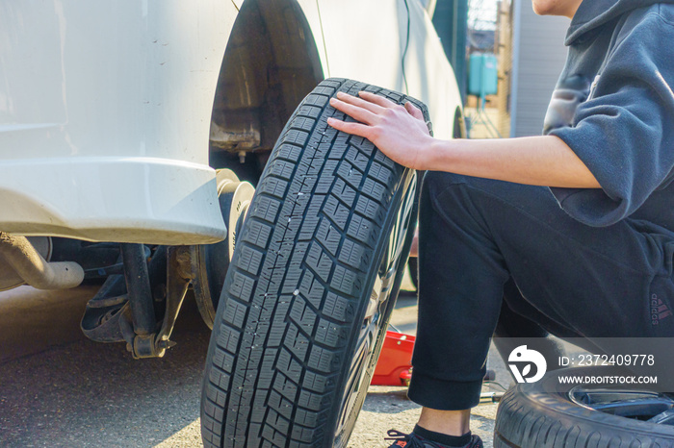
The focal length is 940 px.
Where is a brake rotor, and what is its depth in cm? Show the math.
Position in the image: (220, 250)
Edge pixels: (204, 321), (237, 177)
Size in pixels = sqrt((237 - 204)^2 + (321 - 177)^2) = 148 px
True size ≈ 26.9 cm
Distance from the camera = focal length * true size / size in pixels = 940 * 26.9 / 148 = 170.9 cm
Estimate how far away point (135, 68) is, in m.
1.45
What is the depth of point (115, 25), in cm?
143.2
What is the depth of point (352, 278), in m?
1.41
